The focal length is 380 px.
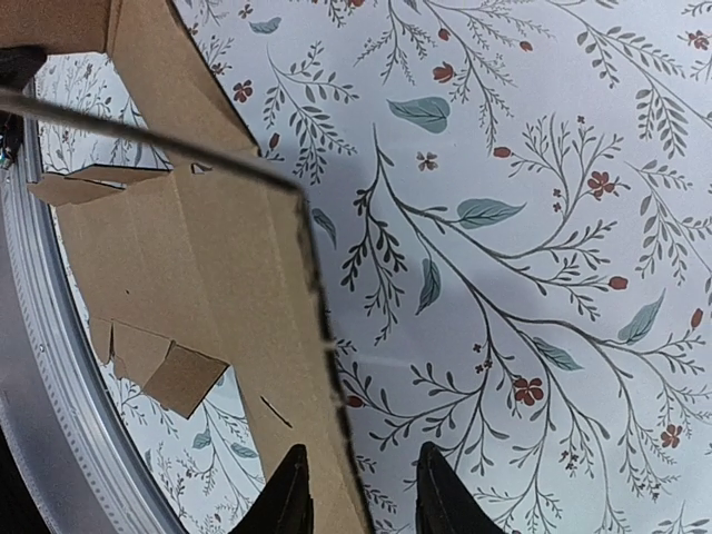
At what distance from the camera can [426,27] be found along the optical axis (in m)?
0.179

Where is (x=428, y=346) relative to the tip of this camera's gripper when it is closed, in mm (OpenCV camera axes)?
(34, -12, 93)

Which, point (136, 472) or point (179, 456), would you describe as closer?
point (179, 456)

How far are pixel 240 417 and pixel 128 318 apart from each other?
0.111m

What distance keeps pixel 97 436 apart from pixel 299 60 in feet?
1.348

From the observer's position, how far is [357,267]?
199 mm

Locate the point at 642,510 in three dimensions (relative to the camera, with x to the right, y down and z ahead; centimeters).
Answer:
(16.1, 13.9, 14.1)

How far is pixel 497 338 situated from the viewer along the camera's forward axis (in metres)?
0.173

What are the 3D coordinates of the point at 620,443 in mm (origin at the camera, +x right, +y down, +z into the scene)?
(136, 92, 149)

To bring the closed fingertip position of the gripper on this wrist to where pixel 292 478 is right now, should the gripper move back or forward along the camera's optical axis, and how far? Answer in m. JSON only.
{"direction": "back", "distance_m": 0.019}

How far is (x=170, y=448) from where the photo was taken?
0.870ft

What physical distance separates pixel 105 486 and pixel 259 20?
0.493 meters

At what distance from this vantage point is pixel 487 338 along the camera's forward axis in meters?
0.175

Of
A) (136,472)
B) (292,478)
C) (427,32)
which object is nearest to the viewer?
(292,478)

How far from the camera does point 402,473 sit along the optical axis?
19.3 cm

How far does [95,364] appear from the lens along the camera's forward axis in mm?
321

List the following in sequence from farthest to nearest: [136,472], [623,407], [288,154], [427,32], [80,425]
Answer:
1. [80,425]
2. [136,472]
3. [288,154]
4. [427,32]
5. [623,407]

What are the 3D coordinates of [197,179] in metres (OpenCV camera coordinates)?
(-0.068, -0.036, 0.149)

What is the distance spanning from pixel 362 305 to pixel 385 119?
3.90 inches

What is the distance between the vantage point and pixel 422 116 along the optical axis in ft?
0.600

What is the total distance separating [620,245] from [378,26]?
175mm

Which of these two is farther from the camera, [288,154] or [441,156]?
[288,154]

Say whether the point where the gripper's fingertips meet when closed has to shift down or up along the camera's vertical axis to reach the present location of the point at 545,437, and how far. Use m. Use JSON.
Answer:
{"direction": "down", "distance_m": 0.036}

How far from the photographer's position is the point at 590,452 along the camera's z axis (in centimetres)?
15.5

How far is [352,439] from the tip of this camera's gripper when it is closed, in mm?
121

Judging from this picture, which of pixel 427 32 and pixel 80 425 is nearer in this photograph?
pixel 427 32

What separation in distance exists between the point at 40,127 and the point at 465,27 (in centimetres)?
51.4
